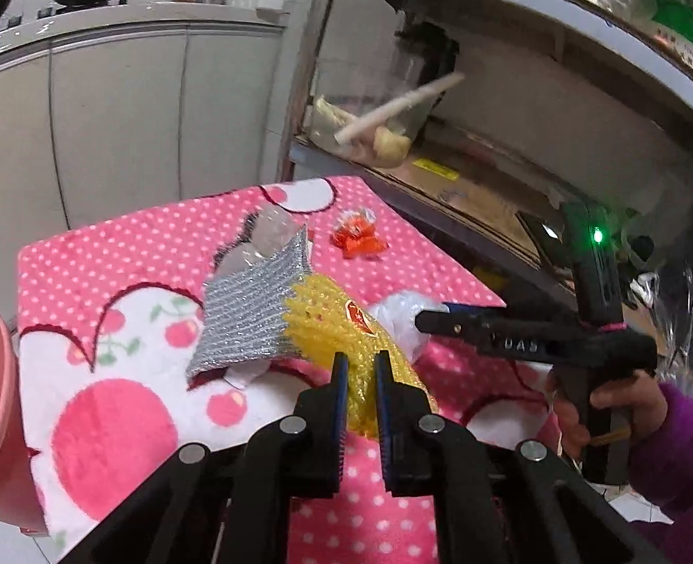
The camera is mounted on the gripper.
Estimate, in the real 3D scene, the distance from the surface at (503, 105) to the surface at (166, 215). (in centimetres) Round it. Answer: Best guess: 78 cm.
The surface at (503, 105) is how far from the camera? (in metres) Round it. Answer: About 0.68 m.
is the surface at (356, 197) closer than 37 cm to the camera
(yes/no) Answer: No
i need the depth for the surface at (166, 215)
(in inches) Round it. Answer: Around 14 in.
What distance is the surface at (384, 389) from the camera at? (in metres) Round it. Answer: 0.10 m or so.
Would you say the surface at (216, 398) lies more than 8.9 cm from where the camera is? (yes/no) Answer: Yes
